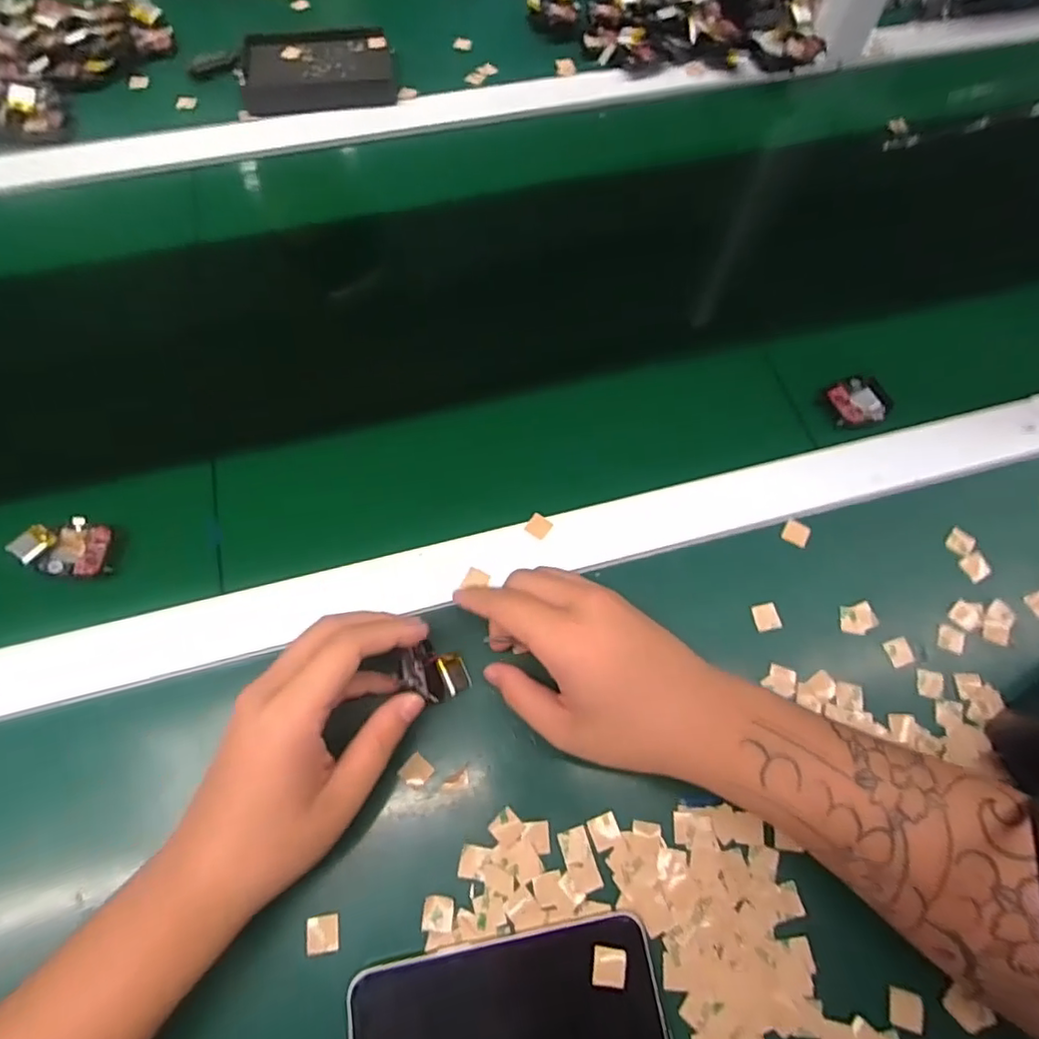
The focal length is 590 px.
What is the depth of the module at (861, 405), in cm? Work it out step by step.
Opposite edges: (826, 402), (889, 402)
True size ≈ 4.6 cm
Size in the image = 889 − 826 = 63 px
Distance from the camera = focal length × true size / size in the image = 590 × 4.6 / 63 = 43.1 cm
